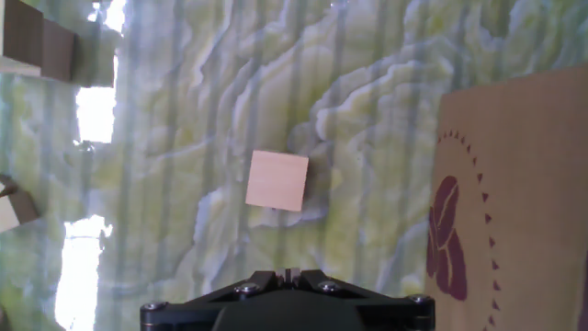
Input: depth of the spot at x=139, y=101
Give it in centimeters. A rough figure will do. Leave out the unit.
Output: 41
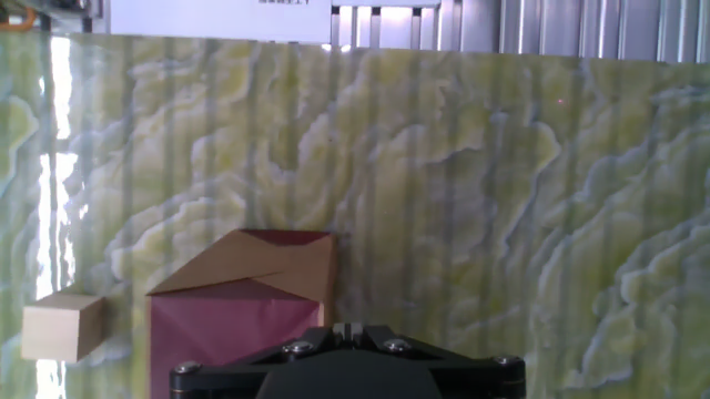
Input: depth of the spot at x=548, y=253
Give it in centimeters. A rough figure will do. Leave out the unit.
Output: 51
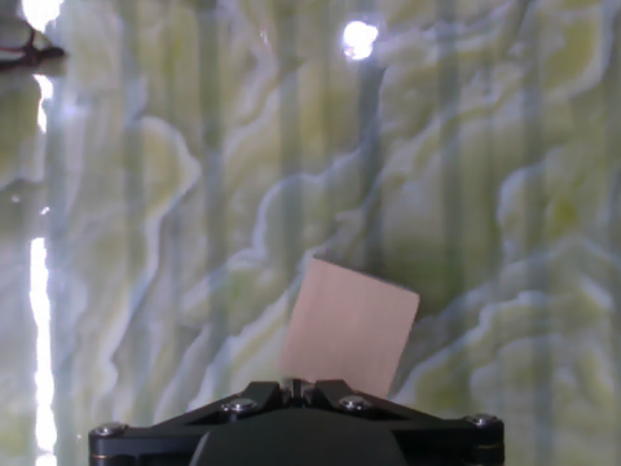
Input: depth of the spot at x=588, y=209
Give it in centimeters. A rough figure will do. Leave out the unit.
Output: 29
